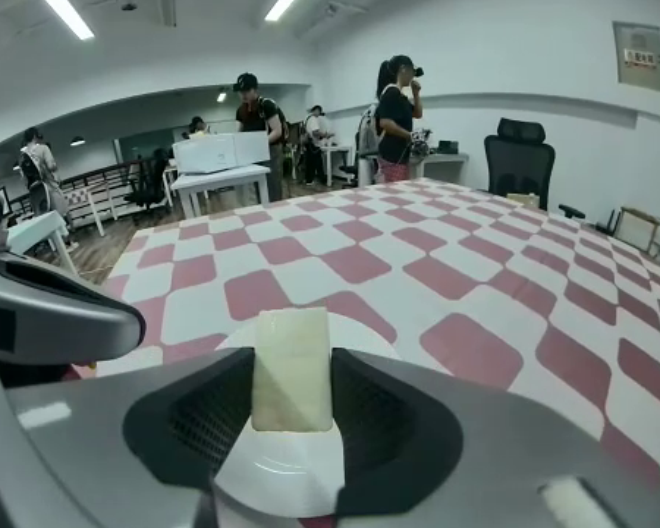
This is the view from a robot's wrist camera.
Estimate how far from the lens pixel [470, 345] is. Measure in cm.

18.1 centimeters.

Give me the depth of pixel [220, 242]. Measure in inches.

14.2 inches.

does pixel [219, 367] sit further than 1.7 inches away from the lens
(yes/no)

Yes.

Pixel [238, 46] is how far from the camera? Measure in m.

2.709 meters.

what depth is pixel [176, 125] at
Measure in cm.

338.8 centimeters.

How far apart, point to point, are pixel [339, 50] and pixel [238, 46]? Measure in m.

1.863 meters.

